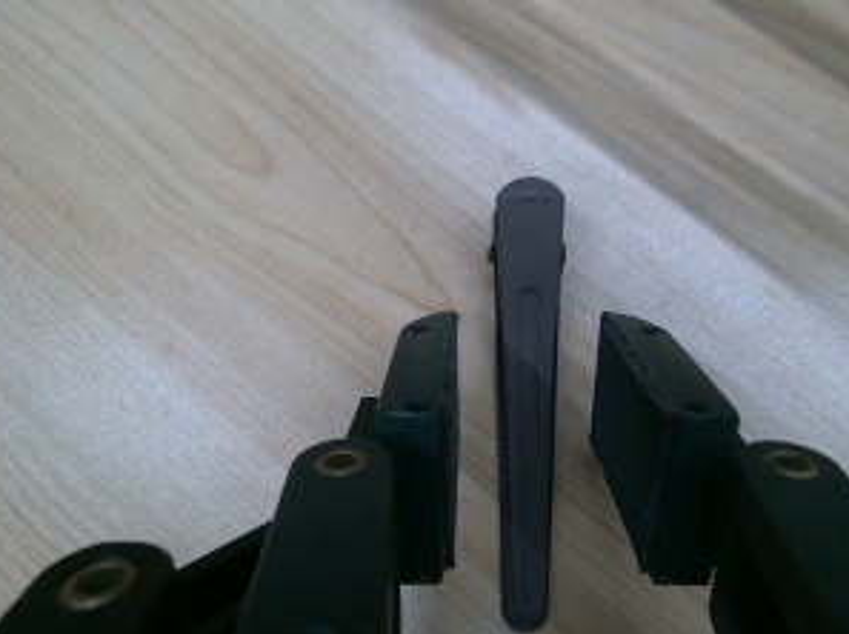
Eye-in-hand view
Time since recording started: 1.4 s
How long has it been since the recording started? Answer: It has been 1.4 seconds since the recording started.
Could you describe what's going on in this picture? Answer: A black gripper is held open over a pale surface with a wood-grain pattern. A slim, dark item lies on the surface between its jaws, and there's nothing else around it.
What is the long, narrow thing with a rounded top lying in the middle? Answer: A dark grey hair clip
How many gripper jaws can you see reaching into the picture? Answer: There are two gripper jaws.
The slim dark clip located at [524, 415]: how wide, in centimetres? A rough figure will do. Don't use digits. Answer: One centimetre
